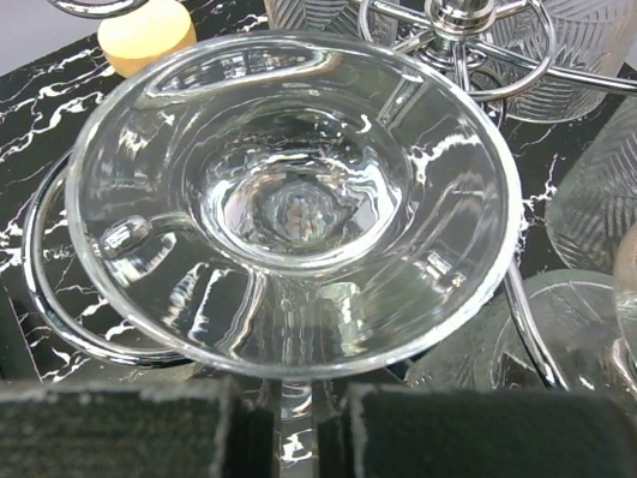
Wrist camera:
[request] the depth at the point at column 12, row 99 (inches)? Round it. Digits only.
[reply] 22
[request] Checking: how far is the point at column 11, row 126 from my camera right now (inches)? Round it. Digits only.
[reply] 21
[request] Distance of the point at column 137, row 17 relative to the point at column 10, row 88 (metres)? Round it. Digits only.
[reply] 0.18
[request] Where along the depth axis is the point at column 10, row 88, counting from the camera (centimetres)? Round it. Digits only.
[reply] 56
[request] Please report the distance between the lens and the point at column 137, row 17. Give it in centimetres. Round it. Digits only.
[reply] 55
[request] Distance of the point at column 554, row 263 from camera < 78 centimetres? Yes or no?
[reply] yes
